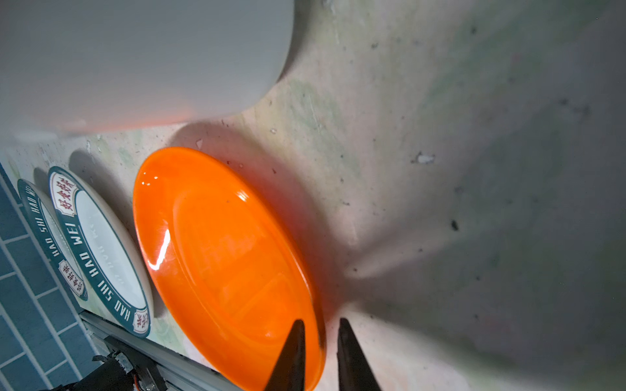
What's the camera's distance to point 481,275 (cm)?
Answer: 7.1
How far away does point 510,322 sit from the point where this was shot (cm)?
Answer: 7.0
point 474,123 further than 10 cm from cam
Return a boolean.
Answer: False
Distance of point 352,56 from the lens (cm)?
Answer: 7.3
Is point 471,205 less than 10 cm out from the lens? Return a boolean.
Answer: True
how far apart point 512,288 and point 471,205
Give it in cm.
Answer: 2.9
